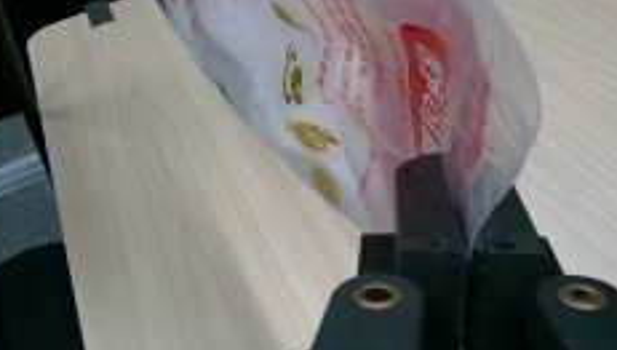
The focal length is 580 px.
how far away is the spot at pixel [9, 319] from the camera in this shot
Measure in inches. 17.2 in.
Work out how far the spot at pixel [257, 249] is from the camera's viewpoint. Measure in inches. 13.3 in.
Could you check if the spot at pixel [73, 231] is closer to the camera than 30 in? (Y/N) Y.
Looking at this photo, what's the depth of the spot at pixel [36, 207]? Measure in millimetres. 1327 mm.
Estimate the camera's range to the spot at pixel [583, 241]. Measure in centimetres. 29.0 cm.
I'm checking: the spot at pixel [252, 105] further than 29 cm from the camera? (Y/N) N.
